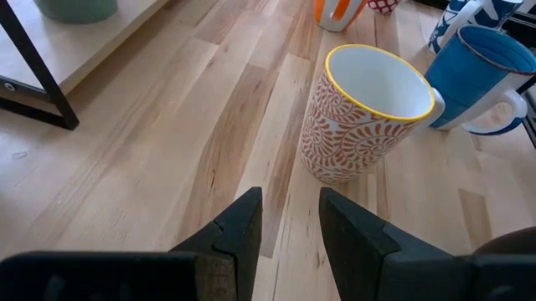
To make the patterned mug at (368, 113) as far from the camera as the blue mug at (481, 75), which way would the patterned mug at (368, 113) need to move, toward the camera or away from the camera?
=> Away from the camera
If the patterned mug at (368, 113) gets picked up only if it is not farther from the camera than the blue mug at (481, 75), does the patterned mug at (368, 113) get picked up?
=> Yes
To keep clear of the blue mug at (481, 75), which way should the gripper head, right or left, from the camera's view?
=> Left
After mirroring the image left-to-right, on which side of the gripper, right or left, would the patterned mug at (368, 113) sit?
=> Left
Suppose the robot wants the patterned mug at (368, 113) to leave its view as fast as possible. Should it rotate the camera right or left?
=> Left
